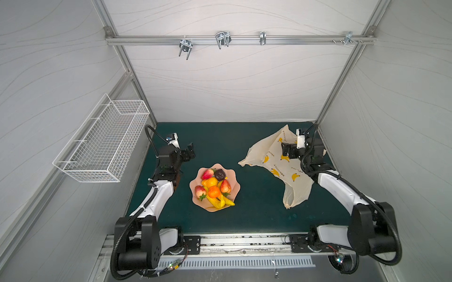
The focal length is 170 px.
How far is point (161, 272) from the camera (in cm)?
67.0
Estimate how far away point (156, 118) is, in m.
1.250
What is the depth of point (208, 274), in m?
0.687
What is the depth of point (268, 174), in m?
0.957
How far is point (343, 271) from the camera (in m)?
0.682
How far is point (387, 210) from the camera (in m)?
0.431
